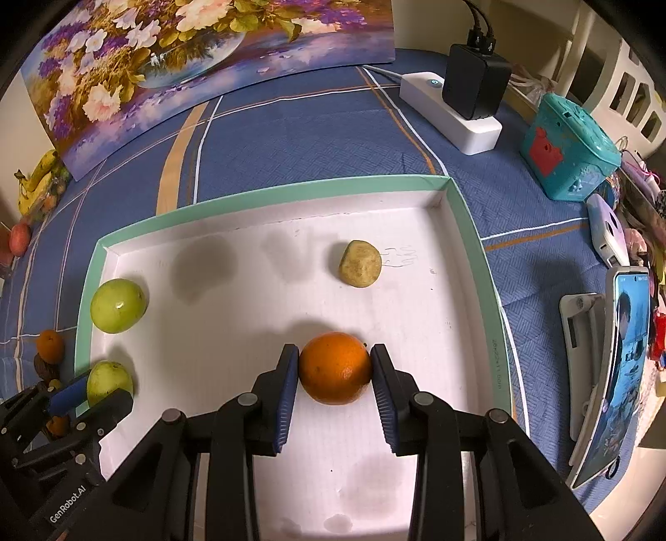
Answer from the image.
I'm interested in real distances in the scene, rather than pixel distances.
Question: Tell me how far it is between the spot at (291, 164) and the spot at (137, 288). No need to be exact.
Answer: Approximately 15 cm.

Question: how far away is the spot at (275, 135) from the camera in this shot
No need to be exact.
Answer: Approximately 20 cm.

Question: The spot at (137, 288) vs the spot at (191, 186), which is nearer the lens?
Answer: The spot at (137, 288).

